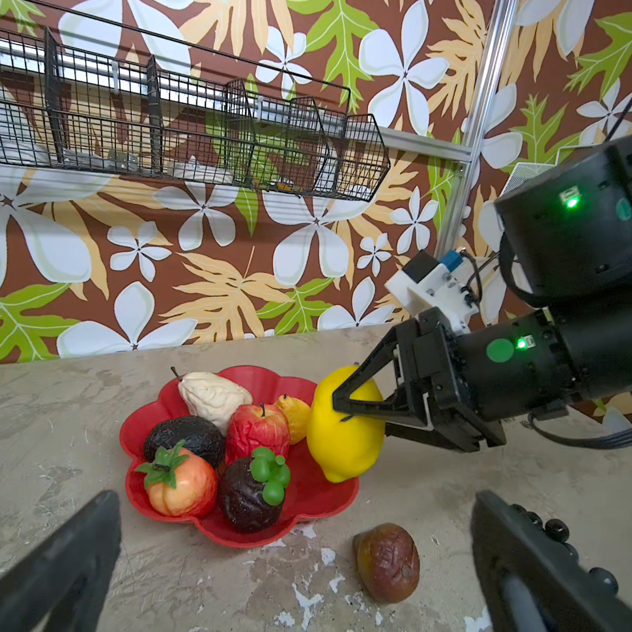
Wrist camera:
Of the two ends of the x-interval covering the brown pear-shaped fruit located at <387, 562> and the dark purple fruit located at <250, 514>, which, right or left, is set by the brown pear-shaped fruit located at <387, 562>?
right
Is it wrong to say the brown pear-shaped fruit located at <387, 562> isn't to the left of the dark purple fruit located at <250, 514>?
no
